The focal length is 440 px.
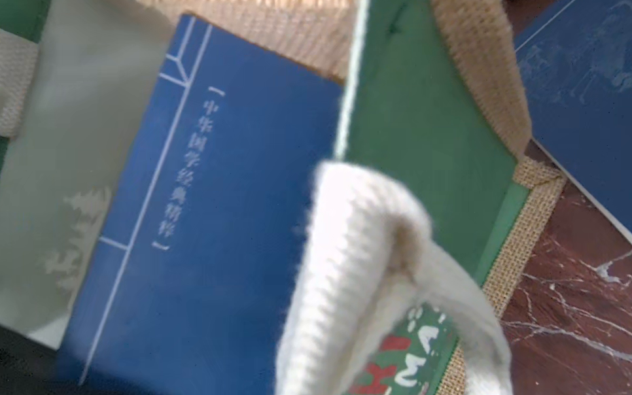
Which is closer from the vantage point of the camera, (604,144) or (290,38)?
(290,38)

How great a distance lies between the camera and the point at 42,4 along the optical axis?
17.0 centimetres

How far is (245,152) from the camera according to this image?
0.125 meters

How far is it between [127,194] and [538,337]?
228 millimetres

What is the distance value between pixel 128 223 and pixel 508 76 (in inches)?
4.32

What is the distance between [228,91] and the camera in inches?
4.73

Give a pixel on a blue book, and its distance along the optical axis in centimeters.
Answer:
[193,244], 12.5 centimeters

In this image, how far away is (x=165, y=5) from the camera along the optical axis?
0.413ft

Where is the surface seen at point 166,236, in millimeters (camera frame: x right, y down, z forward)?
(-44, 11, 122)

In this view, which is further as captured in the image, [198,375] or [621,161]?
[621,161]

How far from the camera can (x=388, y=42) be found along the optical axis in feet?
0.268

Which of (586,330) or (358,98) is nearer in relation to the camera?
(358,98)

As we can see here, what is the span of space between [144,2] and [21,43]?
7.6 centimetres

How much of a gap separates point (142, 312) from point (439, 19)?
0.339 feet

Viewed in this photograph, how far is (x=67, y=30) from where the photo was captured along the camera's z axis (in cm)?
17.9

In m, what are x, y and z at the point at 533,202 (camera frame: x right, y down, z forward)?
(0.118, 0.003, 0.264)

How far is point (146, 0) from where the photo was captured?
0.129 meters

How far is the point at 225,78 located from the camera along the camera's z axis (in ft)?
0.391
